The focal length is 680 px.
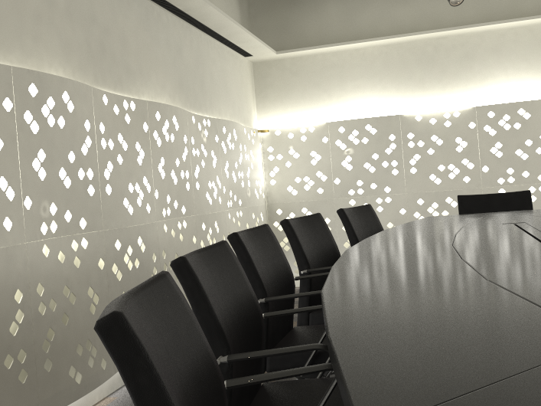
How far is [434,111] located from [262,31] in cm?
167

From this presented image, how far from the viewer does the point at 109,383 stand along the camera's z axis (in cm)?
312

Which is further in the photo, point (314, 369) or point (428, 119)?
point (428, 119)

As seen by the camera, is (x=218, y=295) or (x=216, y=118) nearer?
(x=218, y=295)

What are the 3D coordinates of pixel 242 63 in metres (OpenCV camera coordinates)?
(-0.23, -1.18, 5.74)

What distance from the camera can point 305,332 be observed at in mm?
2344

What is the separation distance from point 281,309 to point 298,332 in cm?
10

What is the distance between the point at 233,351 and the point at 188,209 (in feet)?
8.69

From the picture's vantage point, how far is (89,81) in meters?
3.14

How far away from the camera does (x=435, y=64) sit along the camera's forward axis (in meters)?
5.68

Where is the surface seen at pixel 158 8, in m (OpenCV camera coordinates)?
(-0.67, -1.16, 4.00)

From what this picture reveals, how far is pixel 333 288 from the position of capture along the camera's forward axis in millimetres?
1485

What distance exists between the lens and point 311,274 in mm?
2515

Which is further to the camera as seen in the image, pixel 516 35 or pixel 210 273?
pixel 516 35

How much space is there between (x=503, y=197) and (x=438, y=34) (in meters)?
1.97

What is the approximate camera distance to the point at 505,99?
5558 mm

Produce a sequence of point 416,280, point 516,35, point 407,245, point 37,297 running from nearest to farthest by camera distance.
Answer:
point 416,280
point 407,245
point 37,297
point 516,35

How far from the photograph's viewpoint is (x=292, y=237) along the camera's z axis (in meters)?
2.77

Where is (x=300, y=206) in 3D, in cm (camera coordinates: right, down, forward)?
(25, 3, 584)

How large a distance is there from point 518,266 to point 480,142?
407 centimetres

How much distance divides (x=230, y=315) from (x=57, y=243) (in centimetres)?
134

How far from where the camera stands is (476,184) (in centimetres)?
550

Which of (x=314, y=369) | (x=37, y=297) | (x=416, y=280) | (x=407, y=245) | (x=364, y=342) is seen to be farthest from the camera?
(x=37, y=297)
